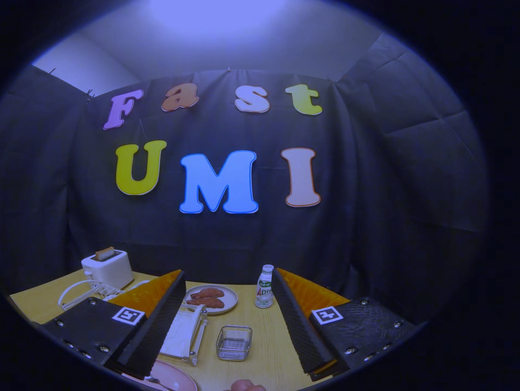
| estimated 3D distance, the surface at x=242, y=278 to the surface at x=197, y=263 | 21.7 centimeters |
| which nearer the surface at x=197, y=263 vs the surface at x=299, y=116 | the surface at x=197, y=263 |
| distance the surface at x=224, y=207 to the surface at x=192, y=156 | 30.0 centimeters |
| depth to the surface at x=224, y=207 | 71.6 centimeters |
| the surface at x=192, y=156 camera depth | 73.0 centimeters |
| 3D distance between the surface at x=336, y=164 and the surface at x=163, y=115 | 91.6 centimeters |
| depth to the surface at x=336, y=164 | 79.6 centimeters |
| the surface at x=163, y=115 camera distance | 74.0 centimeters |
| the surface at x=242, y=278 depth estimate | 69.5 centimeters |
